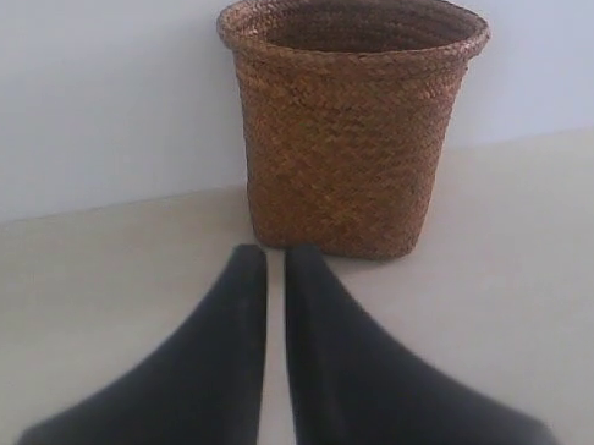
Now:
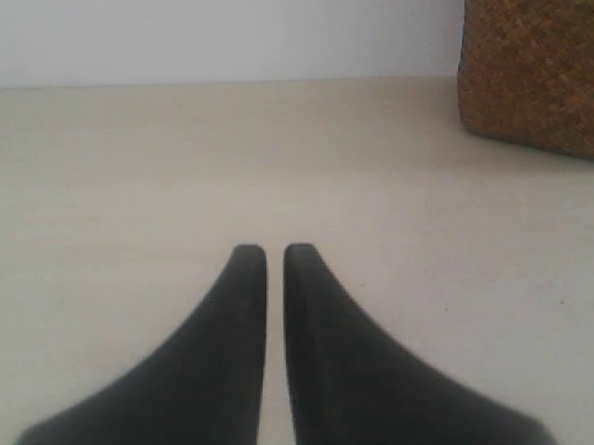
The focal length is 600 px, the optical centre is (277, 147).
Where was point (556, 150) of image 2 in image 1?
[334, 255]
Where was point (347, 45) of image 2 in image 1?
[146, 171]
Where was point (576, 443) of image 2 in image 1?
out of view
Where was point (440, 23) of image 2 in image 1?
[229, 143]
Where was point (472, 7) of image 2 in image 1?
[249, 141]
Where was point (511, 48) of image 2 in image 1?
[284, 176]
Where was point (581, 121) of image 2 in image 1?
[347, 230]
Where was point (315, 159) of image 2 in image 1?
[123, 298]
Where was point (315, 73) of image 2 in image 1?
[119, 199]
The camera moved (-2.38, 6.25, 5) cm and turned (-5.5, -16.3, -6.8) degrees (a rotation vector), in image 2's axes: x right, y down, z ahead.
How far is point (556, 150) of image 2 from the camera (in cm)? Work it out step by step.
In image 1: (334, 255)
Lens distortion: small
With the camera's turn undone = (334, 255) rotated by (5.5, 16.3, 6.8) degrees = (503, 218)
Shift in y = 218 − 150 = 68 px
Pixels from centre = 218 − 147 = 71 px
Depth = (focal length × move down − pixels from centre × move ahead) / shift = (600 × 6.25 − 71 × 5) / 68 = (3750 − 355) / 68 = 3395 / 68 = 49.9 cm
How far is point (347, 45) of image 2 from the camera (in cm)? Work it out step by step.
In image 1: (146, 171)
Lens distortion: small
With the camera's turn undone = (146, 171) rotated by (5.5, 16.3, 6.8) degrees = (320, 108)
Shift in y = 108 − 45 = 63 px
Pixels from centre = 108 − 147 = -39 px
Depth = (focal length × move down − pixels from centre × move ahead) / shift = (600 × 6.25 − (-39) × 5) / 63 = (3750 − (-195)) / 63 = 3945 / 63 = 62.6 cm
